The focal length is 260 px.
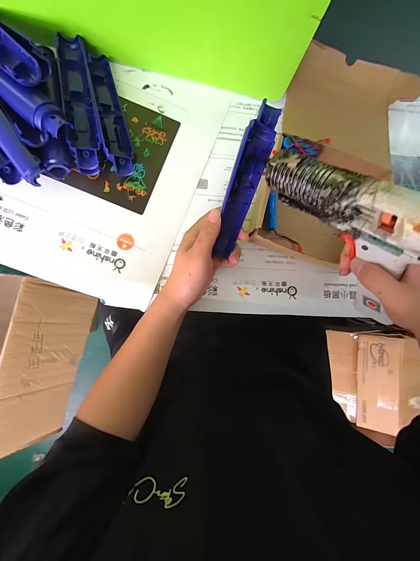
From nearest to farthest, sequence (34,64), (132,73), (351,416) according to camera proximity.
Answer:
1. (34,64)
2. (132,73)
3. (351,416)

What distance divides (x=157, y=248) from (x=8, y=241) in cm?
18.7

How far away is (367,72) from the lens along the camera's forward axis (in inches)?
15.85

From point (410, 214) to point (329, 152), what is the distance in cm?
21.5

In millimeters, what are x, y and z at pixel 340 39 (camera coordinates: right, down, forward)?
(410, -755, 828)

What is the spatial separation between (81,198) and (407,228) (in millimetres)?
366

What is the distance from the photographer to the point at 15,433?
50.1cm

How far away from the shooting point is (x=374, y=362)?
0.922 m

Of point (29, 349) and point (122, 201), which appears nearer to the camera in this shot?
point (122, 201)

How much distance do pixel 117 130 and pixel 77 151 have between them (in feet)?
0.221

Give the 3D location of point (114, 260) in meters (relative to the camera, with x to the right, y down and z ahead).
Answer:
(-0.127, -0.026, 0.353)

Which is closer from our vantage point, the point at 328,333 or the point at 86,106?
the point at 86,106

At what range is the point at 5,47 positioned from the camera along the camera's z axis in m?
0.326

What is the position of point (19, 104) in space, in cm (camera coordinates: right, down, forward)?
(-22.7, -20.9, 31.5)

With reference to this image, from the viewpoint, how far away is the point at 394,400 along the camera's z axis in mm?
888

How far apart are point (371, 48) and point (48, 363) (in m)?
1.294

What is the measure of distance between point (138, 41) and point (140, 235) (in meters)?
0.267

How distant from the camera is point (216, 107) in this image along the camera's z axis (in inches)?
15.24

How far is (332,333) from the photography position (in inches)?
39.97

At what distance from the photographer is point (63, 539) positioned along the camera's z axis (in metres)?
0.208

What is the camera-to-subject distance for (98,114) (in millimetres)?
342

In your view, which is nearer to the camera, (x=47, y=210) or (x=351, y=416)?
(x=47, y=210)

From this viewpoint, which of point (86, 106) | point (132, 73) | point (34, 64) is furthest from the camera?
point (132, 73)
